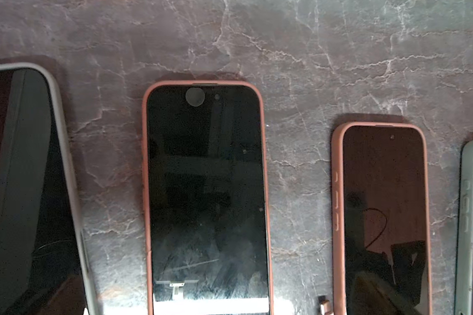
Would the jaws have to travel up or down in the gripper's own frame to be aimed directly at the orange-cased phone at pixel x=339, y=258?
Down

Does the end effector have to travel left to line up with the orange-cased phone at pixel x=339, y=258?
No

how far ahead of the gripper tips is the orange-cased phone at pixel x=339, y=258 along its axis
68 mm

